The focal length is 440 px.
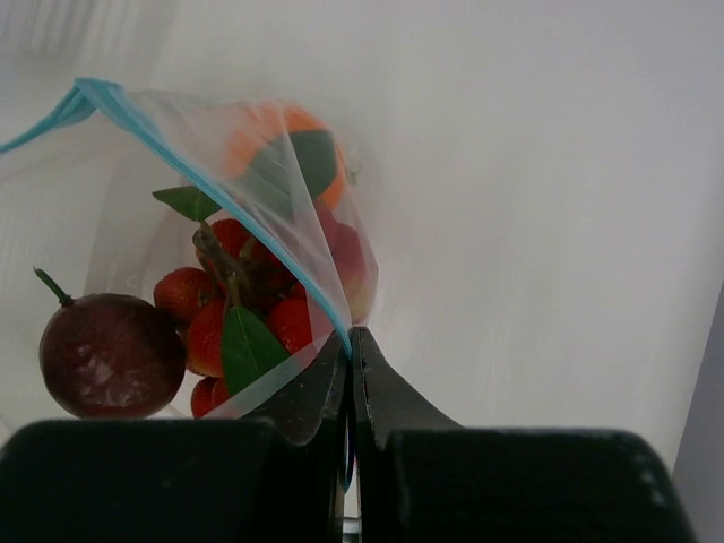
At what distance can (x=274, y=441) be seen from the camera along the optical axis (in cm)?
3.4

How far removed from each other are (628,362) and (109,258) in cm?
49.8

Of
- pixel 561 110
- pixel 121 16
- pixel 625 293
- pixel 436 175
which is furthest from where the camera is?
pixel 625 293

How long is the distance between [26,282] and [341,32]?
29.9 cm

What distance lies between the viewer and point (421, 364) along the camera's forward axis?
1.298ft

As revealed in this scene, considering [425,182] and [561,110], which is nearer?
[425,182]

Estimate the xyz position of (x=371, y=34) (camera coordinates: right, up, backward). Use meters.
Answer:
(0.008, 0.197, -0.360)

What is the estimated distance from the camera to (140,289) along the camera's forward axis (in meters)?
0.328

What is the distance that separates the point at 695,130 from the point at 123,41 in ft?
1.790

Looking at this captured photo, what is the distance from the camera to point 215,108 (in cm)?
32.4

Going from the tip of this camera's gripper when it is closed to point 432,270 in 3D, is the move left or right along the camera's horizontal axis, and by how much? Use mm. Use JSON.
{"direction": "right", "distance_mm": 66}

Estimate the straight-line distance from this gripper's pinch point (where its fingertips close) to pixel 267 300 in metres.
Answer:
0.078

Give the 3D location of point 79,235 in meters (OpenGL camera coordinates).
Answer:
(-0.202, 0.028, -0.314)

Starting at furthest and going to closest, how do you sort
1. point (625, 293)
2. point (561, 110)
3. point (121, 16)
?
point (625, 293) → point (561, 110) → point (121, 16)

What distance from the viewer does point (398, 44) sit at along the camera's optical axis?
367 mm

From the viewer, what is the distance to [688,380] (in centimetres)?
49.2

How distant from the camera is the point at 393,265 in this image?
380 mm

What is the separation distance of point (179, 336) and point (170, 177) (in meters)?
0.153

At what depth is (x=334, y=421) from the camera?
2.98 inches

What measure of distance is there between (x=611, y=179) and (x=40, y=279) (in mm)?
503

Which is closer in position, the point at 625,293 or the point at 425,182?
the point at 425,182

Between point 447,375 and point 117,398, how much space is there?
0.282m

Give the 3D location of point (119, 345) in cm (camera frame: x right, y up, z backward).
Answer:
(-11.0, -3.2, -19.9)

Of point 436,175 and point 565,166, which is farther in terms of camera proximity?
point 565,166

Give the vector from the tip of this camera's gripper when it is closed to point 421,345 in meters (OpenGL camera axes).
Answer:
(0.057, -0.042, -0.245)

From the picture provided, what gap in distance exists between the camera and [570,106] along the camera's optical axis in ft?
1.374

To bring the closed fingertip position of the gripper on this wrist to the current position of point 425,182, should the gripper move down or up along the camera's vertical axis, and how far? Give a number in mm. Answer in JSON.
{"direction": "up", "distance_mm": 100}
